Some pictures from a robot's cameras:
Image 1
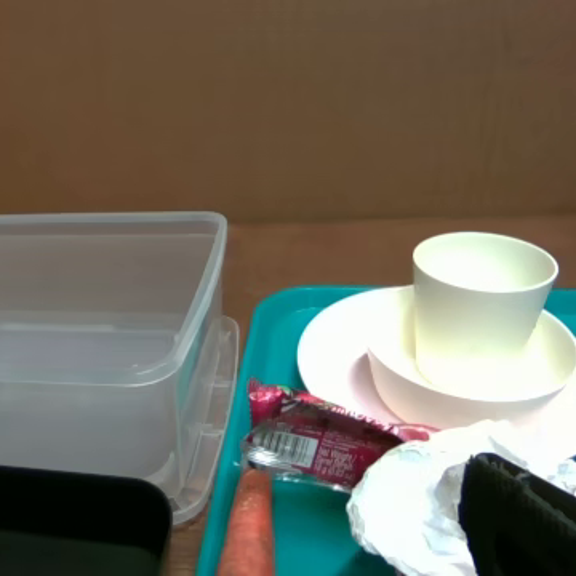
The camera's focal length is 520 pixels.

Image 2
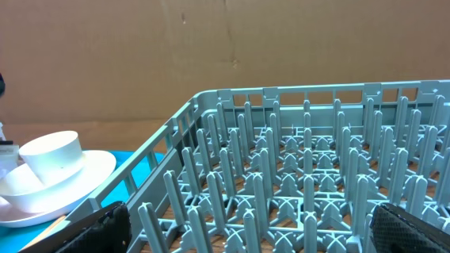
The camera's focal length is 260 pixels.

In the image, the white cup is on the left.
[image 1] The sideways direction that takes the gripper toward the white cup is right.
